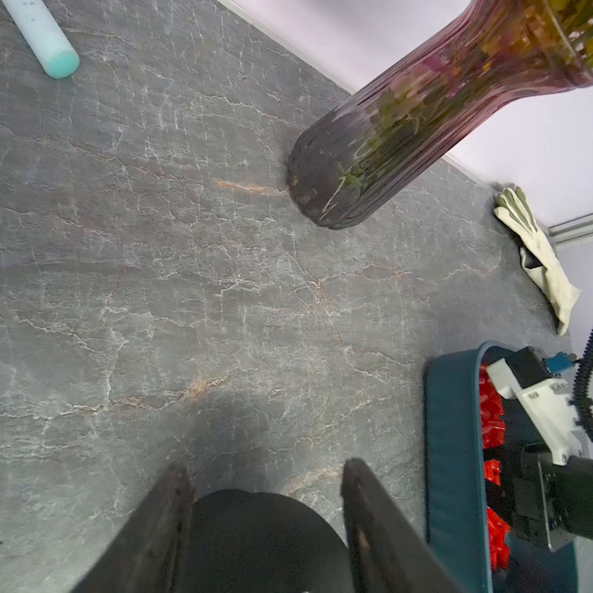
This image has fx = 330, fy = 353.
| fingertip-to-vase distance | 0.244m |
